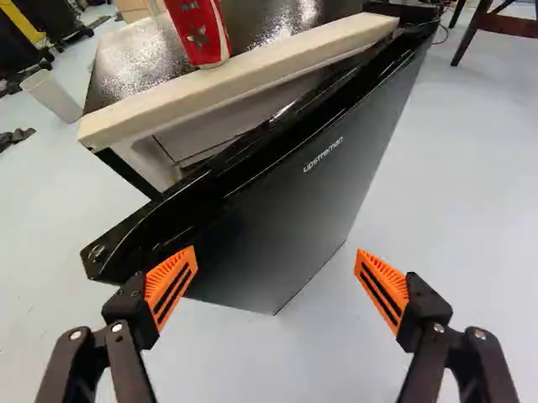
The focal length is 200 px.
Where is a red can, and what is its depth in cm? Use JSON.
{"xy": [200, 32], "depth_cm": 22.3}
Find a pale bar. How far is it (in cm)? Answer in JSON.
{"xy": [252, 75], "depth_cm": 24.6}
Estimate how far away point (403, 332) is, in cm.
11.4
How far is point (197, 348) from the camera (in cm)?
79.5
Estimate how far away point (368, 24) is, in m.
0.26
